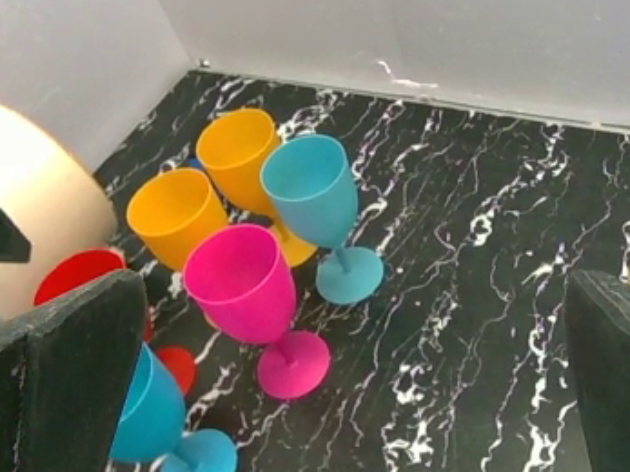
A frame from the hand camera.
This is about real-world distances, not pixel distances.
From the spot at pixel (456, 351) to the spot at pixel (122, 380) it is 56.2 cm.
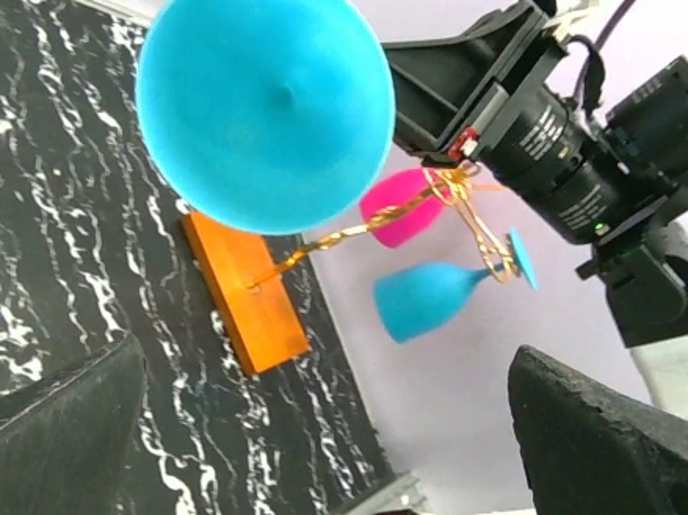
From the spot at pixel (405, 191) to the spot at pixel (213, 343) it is 28.8 cm.
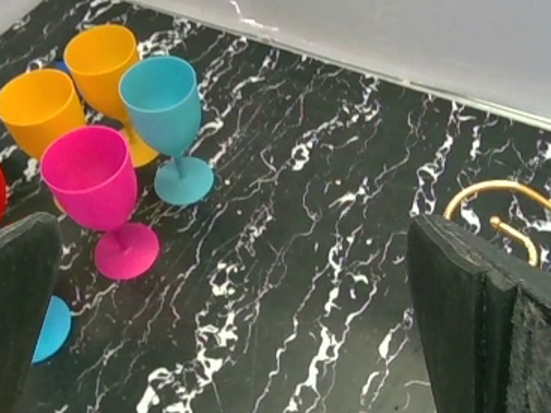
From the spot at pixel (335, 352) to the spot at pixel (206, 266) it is 16.9 cm.
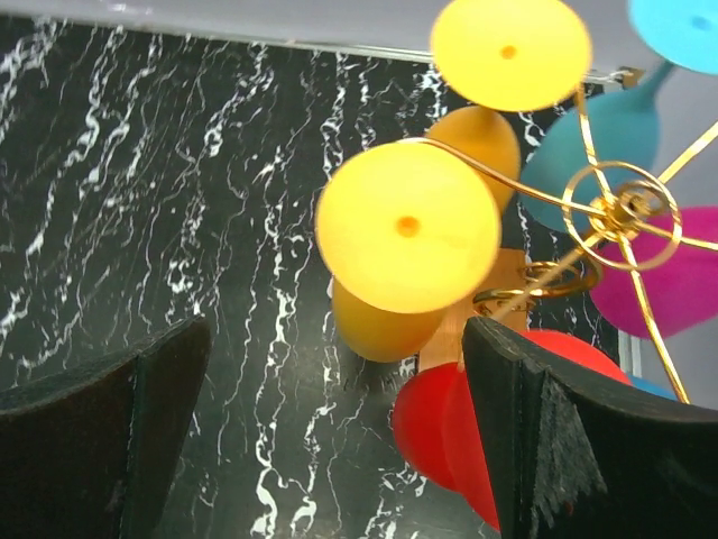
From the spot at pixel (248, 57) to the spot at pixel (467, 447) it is 64.4 cm.
